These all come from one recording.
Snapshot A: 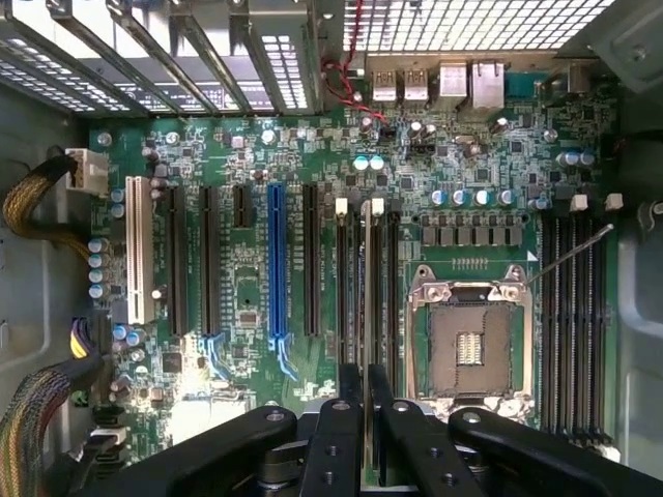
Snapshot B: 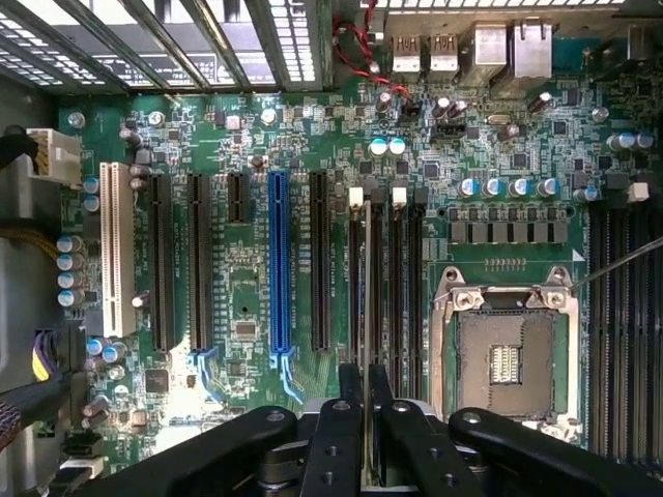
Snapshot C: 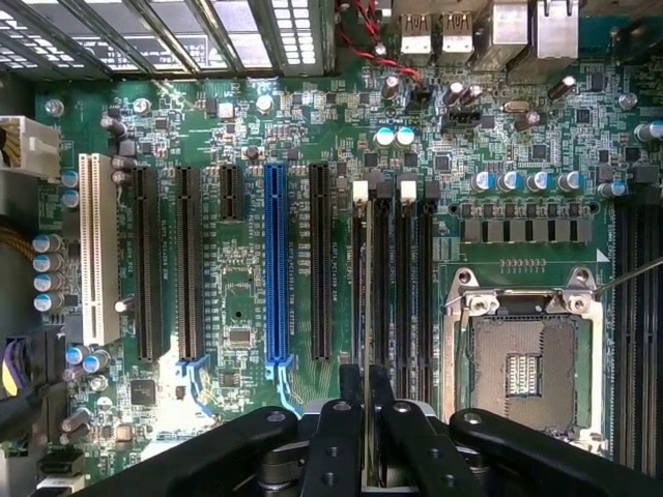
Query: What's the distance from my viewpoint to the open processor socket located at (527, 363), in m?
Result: 0.193
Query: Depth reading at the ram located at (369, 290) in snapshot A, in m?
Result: 0.244
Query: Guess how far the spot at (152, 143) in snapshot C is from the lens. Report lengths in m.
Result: 0.194
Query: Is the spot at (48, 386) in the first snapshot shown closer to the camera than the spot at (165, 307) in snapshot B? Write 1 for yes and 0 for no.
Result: 1
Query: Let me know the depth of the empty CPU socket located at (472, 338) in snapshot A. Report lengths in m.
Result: 0.248
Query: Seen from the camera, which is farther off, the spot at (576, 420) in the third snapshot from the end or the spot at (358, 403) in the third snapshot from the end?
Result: spot at (576, 420) in the third snapshot from the end
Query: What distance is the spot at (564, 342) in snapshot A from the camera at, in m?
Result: 0.243
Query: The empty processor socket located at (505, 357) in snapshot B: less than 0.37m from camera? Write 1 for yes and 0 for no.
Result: 1
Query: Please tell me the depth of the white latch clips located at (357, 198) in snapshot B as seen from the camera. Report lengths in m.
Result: 0.194
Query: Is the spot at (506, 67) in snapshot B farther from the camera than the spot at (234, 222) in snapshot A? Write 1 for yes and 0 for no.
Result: 0
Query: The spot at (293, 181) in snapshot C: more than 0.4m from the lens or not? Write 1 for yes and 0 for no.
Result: 0
